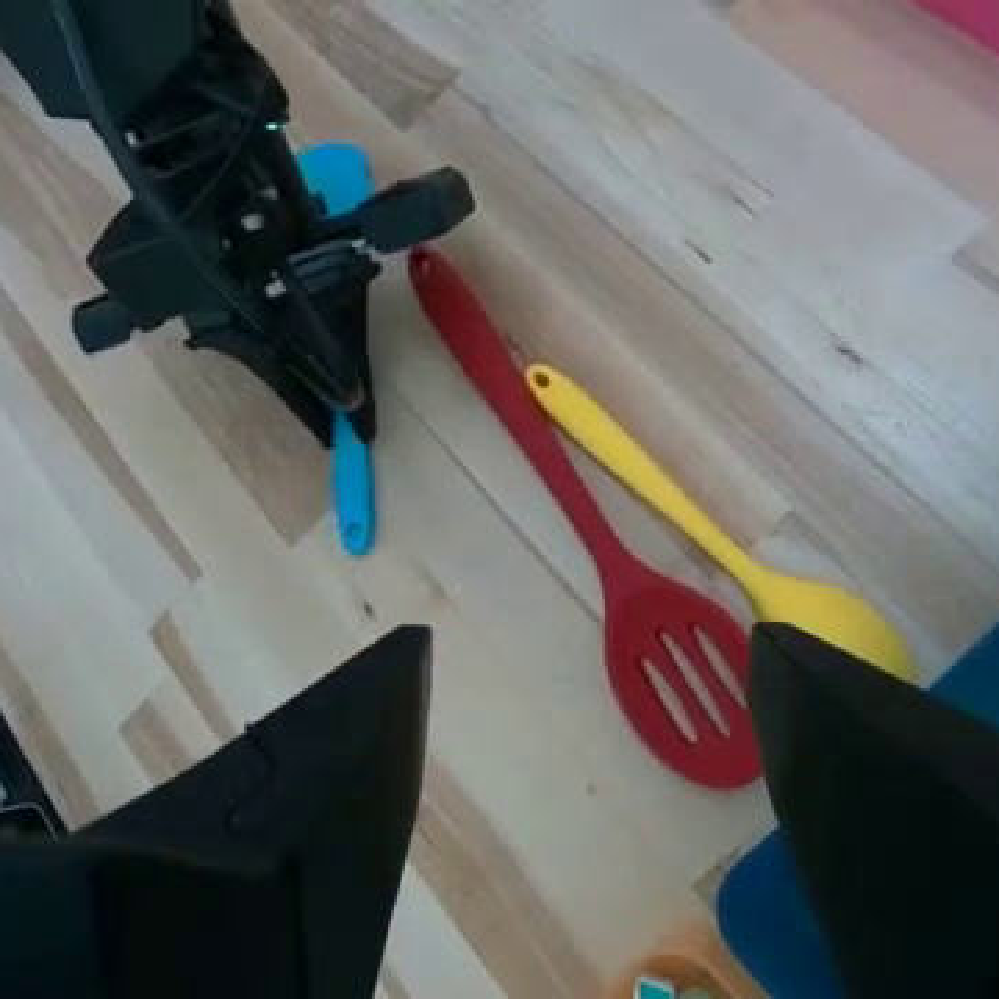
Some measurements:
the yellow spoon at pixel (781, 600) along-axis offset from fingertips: 8.5 in
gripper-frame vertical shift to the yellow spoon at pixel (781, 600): down: 4.0 in
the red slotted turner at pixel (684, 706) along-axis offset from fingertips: 8.2 in
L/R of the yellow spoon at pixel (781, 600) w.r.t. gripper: right
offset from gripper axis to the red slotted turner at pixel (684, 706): right: 2.3 in, down: 5.7 in
